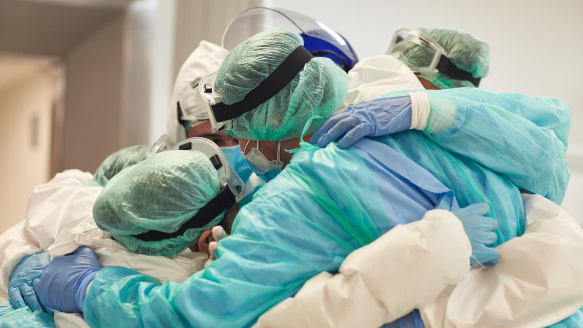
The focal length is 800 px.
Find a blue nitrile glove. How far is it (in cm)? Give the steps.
Position in the image: (365, 121)
Endpoints: (309, 140), (411, 107)
Span in pixels = sqrt((411 - 309)**2 + (140 - 107)**2) = 107 px
True span ~ 17.6 cm
Distance from the camera = focal length * true span / span in pixels = 800 * 17.6 / 107 = 131.6 cm
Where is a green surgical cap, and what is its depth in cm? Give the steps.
Position in the image: (289, 100)
Endpoints: (218, 74), (342, 102)
Span in pixels = sqrt((342 - 218)**2 + (102 - 74)**2) = 127 px
True span ~ 22.4 cm
Distance from the camera = focal length * true span / span in pixels = 800 * 22.4 / 127 = 141.1 cm
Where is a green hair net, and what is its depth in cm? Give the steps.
Position in the image: (158, 200)
Endpoints: (100, 228), (217, 172)
Span in pixels = sqrt((217 - 100)**2 + (228 - 172)**2) = 130 px
True span ~ 22.1 cm
Distance from the camera = focal length * true span / span in pixels = 800 * 22.1 / 130 = 136.0 cm
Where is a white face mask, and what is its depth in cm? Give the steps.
Position in the image: (262, 163)
Endpoints: (242, 150), (278, 172)
Span in pixels = sqrt((278 - 242)**2 + (172 - 150)**2) = 42 px
True span ~ 8.0 cm
Distance from the camera = focal length * true span / span in pixels = 800 * 8.0 / 42 = 152.4 cm
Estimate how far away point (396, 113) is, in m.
1.323
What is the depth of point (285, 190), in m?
1.285
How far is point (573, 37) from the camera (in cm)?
221.0
